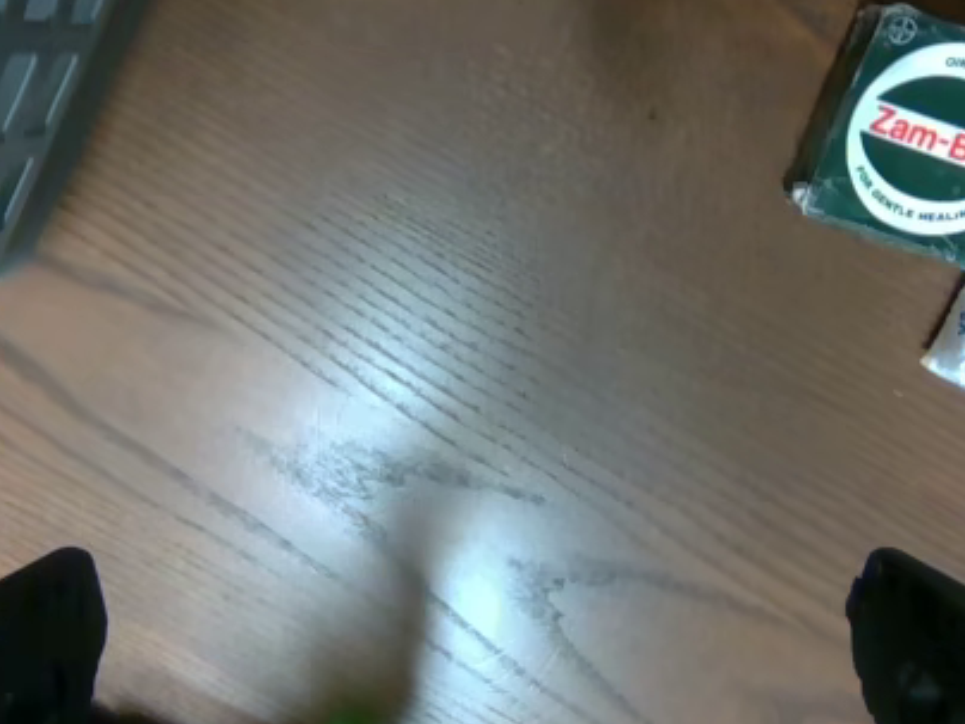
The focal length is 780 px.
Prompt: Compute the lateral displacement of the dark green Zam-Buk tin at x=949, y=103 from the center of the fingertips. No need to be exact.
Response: 0.14 metres to the right

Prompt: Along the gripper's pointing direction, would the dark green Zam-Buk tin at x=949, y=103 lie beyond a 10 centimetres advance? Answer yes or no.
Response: yes

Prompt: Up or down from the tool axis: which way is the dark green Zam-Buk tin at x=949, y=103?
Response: up

